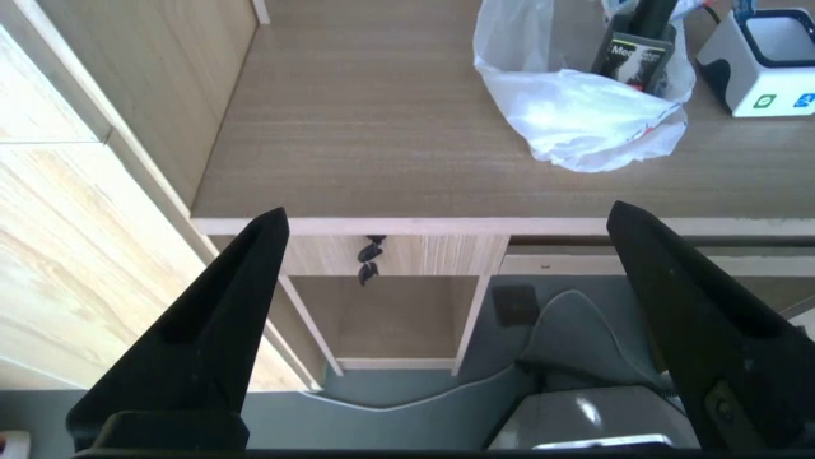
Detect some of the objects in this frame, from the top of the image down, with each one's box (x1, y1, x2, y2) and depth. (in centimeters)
1. white plastic bag: [474, 0, 695, 172]; 50.1 cm
2. black bottle: [592, 0, 677, 94]; 40.8 cm

